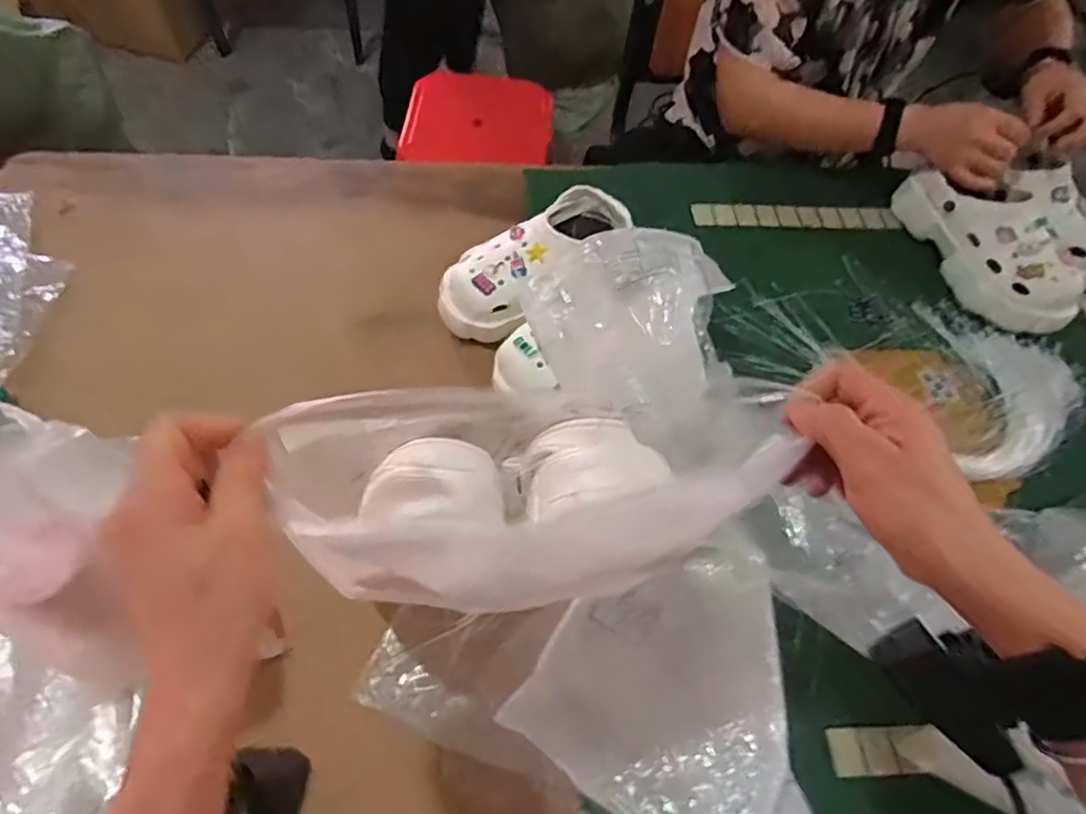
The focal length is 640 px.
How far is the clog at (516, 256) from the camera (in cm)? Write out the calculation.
Opposite edges: (447, 328), (602, 191)
True size ≈ 25.0 cm
Size in the image = √((602 − 447)² + (328 − 191)²) = 207 px
Distance from the camera = focal length × true size / size in the image = 640 × 25.0 / 207 = 77.3 cm
